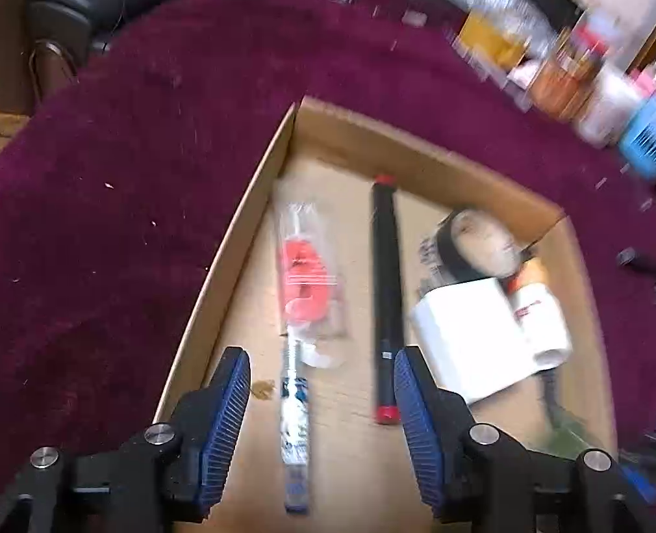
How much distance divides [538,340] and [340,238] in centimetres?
12.0

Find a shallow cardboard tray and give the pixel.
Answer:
(281, 142)

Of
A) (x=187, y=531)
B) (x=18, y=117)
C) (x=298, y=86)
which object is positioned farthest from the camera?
(x=18, y=117)

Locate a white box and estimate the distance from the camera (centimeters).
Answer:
(472, 338), 16.6 centimeters

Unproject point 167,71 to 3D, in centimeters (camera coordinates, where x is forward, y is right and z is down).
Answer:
(24.6, -11.5, -14.0)

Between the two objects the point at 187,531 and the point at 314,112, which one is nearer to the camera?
the point at 187,531

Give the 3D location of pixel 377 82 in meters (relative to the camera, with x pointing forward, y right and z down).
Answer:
(0.330, 0.045, -0.164)

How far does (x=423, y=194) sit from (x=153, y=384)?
195 millimetres

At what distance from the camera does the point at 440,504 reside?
0.065 m

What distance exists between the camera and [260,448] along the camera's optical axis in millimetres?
137

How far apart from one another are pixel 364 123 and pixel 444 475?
0.654 ft

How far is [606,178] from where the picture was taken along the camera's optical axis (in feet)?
1.345

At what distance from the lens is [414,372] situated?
0.102m

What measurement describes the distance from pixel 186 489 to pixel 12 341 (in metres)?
0.115

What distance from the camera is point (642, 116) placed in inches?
16.48

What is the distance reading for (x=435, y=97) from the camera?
0.351 metres

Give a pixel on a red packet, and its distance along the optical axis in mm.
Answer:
(306,273), 177 mm

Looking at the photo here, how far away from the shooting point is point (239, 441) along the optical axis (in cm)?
13.7

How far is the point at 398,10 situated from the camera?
0.500m

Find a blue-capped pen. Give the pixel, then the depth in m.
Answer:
(295, 429), 0.136 m

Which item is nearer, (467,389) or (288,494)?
(288,494)
